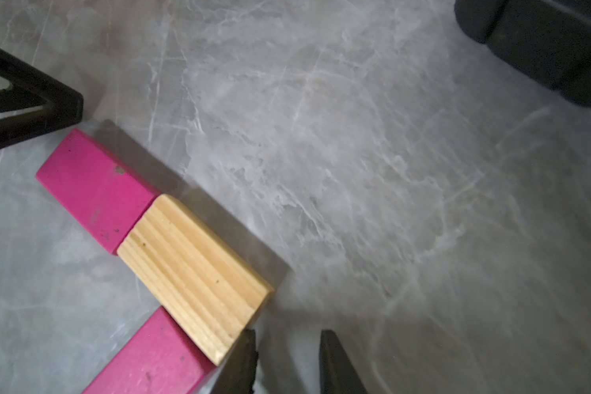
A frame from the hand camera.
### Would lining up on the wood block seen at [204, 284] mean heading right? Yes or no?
No.

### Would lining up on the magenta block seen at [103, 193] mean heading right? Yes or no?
No.

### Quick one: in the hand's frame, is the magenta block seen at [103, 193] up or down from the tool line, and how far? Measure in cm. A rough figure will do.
4 up

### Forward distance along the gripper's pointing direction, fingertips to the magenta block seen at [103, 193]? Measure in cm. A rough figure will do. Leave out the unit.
4

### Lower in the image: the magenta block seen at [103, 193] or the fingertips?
The fingertips.

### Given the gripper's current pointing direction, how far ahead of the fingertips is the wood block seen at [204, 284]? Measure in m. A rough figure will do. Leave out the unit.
0.01

